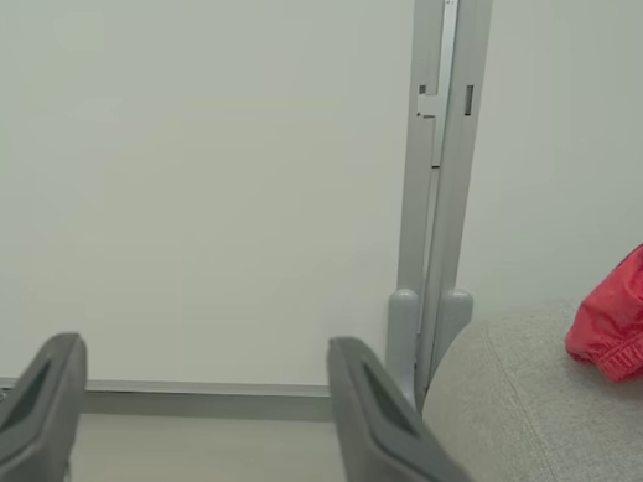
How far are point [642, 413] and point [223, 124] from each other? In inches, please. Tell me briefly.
Best guess: 22.2 in.
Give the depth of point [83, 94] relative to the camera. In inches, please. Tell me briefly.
30.6 in.
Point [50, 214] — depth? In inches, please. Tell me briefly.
Its depth is about 32.5 in.
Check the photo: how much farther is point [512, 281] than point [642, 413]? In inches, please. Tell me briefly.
Roughly 18.2 in farther from the camera.
